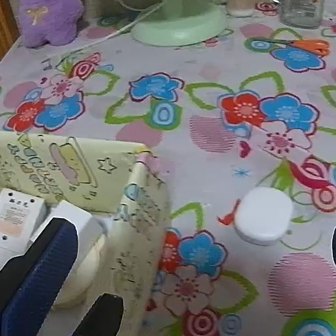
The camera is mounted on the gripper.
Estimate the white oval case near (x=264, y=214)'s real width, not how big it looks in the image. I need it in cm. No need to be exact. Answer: roughly 5 cm
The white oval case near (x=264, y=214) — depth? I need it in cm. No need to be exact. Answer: I'd say 27 cm.
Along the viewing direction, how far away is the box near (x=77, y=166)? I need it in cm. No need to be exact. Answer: Maybe 24 cm.
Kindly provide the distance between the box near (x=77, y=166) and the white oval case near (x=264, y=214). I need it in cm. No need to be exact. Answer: ~15 cm
